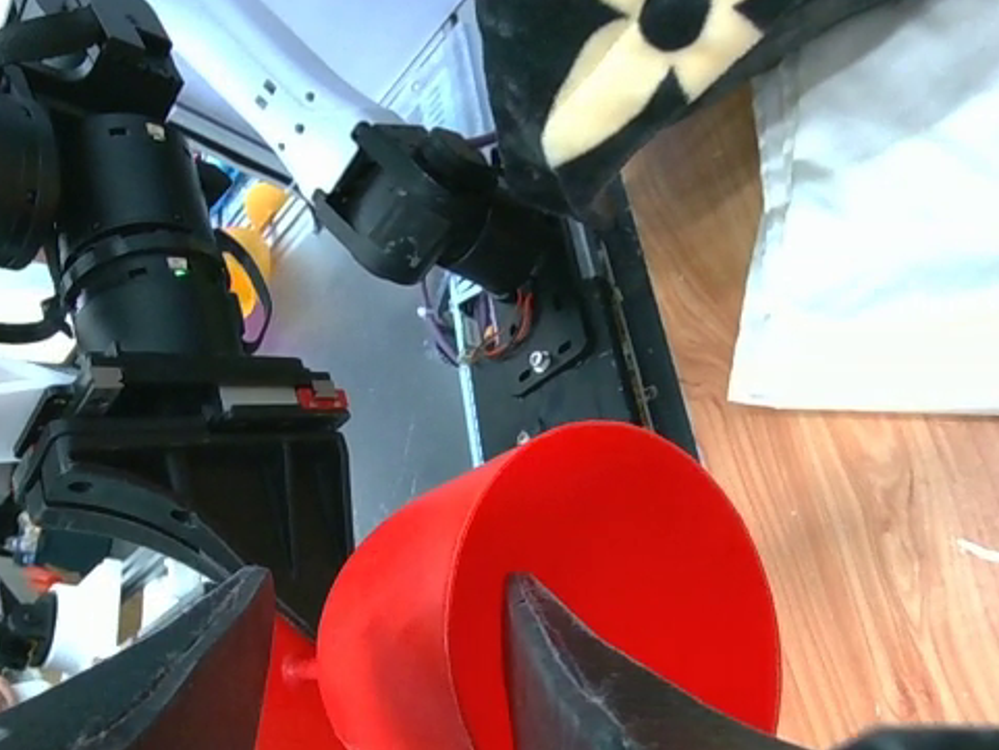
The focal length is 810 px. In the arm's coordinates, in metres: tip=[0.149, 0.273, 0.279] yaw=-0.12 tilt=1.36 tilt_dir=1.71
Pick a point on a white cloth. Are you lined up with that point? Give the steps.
White cloth: pixel (921, 271)
Going straight down, the gripper lands at: (423, 596)
Offset right in the picture ≈ 0.037 m
Offset up in the picture ≈ 0.164 m
Picture right, in the arm's axes = (cos(yaw), sin(yaw)) = (cos(-0.12), sin(-0.12)) = (0.993, -0.120)
Picture up, in the arm's axes = (-sin(yaw), cos(yaw)) = (0.120, 0.993)
Move = offset right · picture right + offset up · picture up = 0.037 · (0.993, -0.120) + 0.164 · (0.120, 0.993) = (0.056, 0.158) m
New position = tip + move = (0.149, 0.273) + (0.056, 0.158) = (0.205, 0.431) m
Length of the move = √(0.056² + 0.158²) = 0.168 m
Lined up (within 0.02 m)? 0.168 ≥ 0.02, so no
